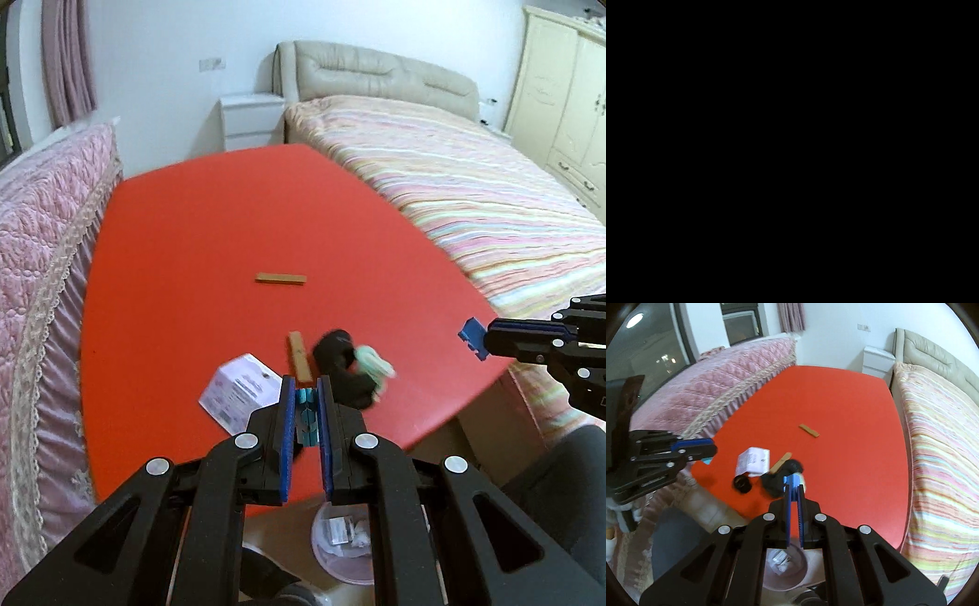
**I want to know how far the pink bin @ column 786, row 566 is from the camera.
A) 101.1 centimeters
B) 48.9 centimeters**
B

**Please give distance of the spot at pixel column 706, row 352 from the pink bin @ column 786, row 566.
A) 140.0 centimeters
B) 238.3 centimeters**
A

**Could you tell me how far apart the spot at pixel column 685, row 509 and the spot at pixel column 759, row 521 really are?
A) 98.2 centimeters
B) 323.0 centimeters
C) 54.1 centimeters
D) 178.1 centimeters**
C

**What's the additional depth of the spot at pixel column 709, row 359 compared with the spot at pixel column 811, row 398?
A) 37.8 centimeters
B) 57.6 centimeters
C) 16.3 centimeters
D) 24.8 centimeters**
C

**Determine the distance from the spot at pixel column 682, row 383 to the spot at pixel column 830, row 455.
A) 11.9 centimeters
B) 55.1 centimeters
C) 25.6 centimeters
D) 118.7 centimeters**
B

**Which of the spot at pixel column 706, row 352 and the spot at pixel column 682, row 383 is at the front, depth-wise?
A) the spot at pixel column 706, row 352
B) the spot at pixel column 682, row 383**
B

